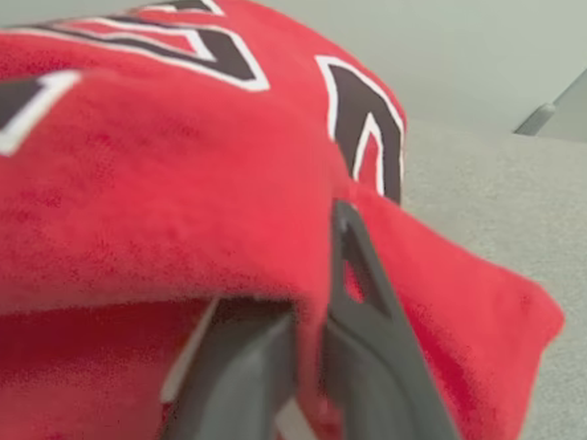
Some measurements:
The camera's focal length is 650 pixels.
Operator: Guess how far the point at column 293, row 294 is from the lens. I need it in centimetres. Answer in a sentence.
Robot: The estimated depth of the point at column 293, row 294 from the camera is 8.4cm.
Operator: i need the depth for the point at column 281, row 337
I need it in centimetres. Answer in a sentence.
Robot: The camera sees the point at column 281, row 337 at a depth of 8.4cm.
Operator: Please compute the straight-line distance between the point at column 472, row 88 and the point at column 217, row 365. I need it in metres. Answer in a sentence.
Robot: In the real scene, the point at column 472, row 88 and the point at column 217, row 365 are separated by 0.936m, point to point.
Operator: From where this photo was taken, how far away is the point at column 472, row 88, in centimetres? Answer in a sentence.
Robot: Along the camera's viewing axis, the point at column 472, row 88 is 94.7cm out.
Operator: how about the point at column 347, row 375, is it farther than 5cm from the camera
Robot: Yes
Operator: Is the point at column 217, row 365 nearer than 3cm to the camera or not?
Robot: No
